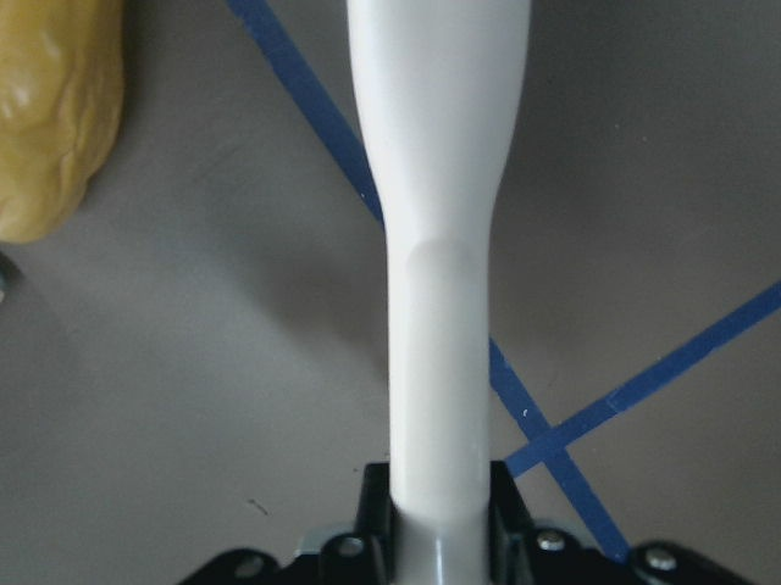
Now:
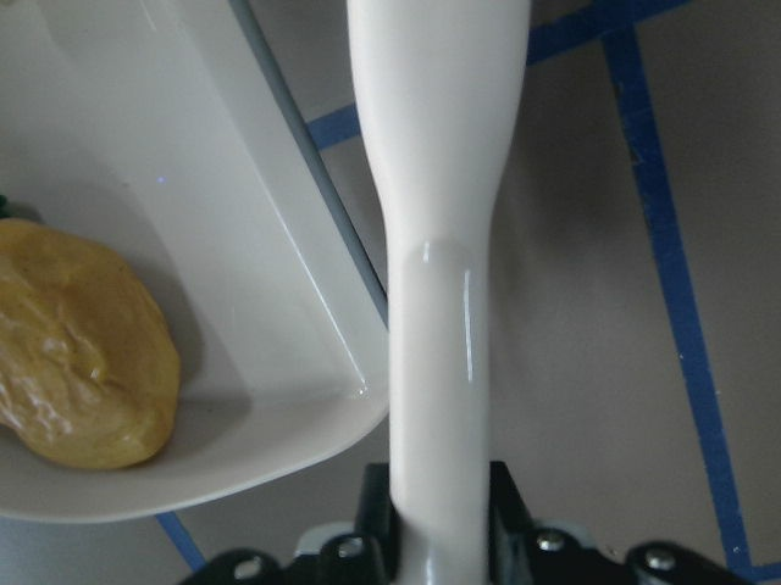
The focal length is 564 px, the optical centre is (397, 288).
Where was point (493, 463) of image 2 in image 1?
on the gripper
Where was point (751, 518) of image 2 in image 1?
[528, 372]
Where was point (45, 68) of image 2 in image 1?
out of view
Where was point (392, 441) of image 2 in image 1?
moved
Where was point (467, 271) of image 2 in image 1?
moved
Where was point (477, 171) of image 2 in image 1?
moved
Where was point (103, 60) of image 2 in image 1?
out of view
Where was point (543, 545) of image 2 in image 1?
on the gripper
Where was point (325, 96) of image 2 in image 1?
out of view
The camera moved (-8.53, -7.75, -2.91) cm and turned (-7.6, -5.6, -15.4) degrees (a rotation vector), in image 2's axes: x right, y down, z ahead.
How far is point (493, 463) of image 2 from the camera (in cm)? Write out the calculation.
Match in image 1: it moves with the camera, so can't triangulate
Depth by eye ≈ 15.6 cm
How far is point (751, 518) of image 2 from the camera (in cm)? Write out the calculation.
Match in image 1: (528, 372)
Lens distortion: small
Without the rotation = (528, 372) rotated by (7.6, 5.6, 15.4) degrees = (567, 338)
Parallax in x = 567 - 751 = -184 px
Pixels from centre = 567 - 397 = 170 px
Depth = (focal length · move right - pixels from centre · move ahead) / parallax = (564 · (-8.53) - 170 · (-2.91)) / (-184) = (-4810.92 - (-494.7)) / (-184) = -4316.22 / (-184) = 23.5 cm
